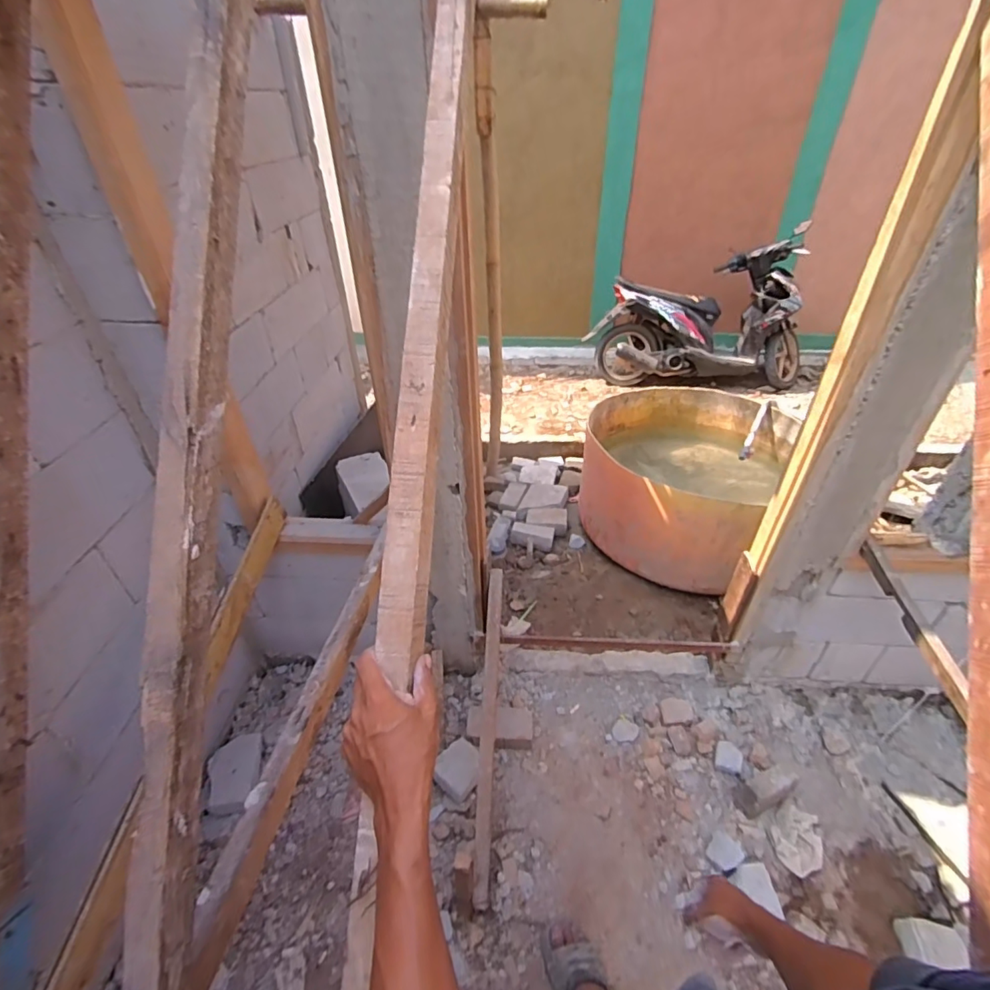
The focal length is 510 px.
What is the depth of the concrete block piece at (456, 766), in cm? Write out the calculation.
Edge pixels: (458, 738), (458, 803)
Actual size ≈ 19.0 cm
Apparent size = 803 − 738 = 65 px
Depth = focal length × actual size ÷ apparent size = 510 × 19.0 ÷ 65 = 149.1 cm
